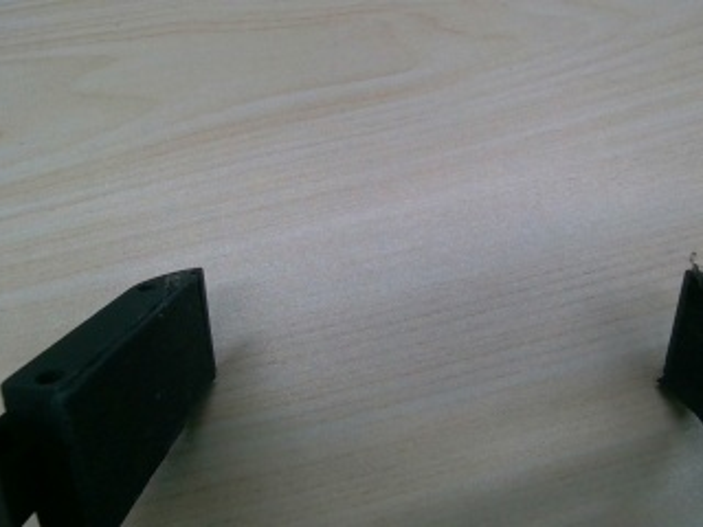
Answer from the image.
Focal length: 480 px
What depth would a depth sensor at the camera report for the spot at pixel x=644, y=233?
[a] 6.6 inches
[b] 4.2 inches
[b]
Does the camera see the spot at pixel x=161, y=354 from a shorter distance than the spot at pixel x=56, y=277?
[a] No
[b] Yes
[b]
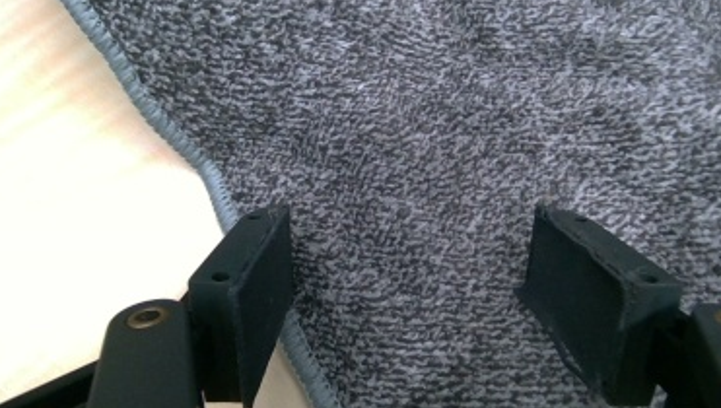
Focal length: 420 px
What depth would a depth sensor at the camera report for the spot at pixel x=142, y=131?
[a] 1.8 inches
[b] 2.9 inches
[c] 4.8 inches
[c]
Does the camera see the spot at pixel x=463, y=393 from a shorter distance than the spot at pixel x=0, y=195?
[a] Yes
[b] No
[a]
